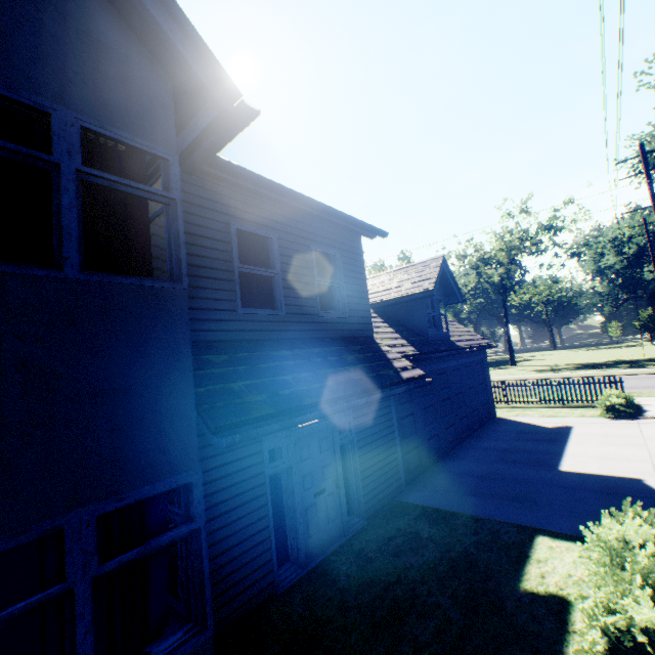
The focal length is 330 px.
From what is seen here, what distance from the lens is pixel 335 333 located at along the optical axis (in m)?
7.33

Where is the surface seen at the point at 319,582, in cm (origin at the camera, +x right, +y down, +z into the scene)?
(-12, 413, 529)

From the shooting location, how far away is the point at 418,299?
37.8 ft

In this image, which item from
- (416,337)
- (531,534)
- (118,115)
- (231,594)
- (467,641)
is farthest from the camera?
(416,337)

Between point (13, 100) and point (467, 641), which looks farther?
point (467, 641)

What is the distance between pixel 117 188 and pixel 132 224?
0.45 meters

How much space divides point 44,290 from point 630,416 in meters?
17.9

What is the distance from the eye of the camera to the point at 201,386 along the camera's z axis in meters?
3.99

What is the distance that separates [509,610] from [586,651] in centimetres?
89

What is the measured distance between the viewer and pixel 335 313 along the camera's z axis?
24.4 ft

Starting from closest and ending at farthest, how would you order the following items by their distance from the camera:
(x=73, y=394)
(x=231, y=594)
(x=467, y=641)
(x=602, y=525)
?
(x=73, y=394), (x=467, y=641), (x=231, y=594), (x=602, y=525)

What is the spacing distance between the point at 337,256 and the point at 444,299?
24.7ft

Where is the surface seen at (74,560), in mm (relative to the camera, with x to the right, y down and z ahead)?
(-1976, 1816, 2555)

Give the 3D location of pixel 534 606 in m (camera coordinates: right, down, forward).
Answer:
(2.74, 3.69, 4.33)

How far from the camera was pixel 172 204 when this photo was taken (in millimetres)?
3693

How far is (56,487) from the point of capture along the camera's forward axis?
255cm

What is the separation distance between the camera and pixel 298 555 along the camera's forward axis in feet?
18.5

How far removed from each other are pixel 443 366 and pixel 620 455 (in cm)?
523

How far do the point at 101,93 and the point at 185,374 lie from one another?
2.93 m

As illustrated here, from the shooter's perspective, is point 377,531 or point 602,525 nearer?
point 602,525

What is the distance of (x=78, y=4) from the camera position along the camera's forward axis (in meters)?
3.23

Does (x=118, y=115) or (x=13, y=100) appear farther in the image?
(x=118, y=115)

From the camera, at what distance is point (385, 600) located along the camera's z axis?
475 centimetres
